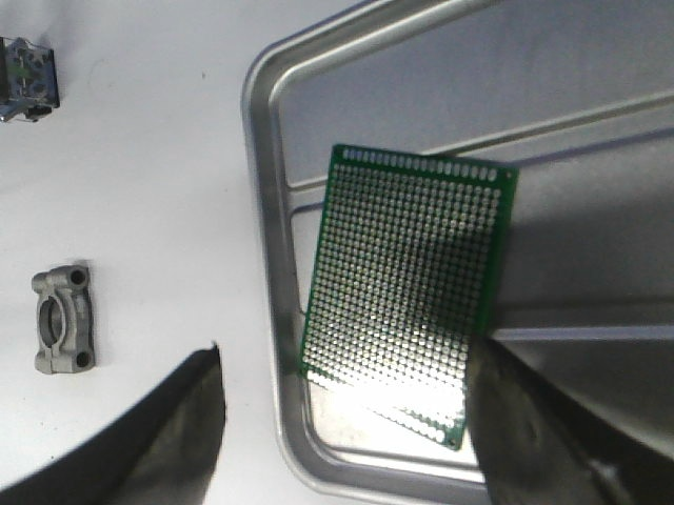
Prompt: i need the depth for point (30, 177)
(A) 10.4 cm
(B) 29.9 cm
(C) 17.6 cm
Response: B

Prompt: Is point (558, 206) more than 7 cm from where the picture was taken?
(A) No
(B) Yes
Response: B

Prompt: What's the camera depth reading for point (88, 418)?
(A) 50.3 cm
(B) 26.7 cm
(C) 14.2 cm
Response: B

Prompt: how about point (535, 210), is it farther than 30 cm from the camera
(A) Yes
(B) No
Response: B

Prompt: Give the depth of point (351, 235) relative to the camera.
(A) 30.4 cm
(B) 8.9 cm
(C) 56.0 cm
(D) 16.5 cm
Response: D

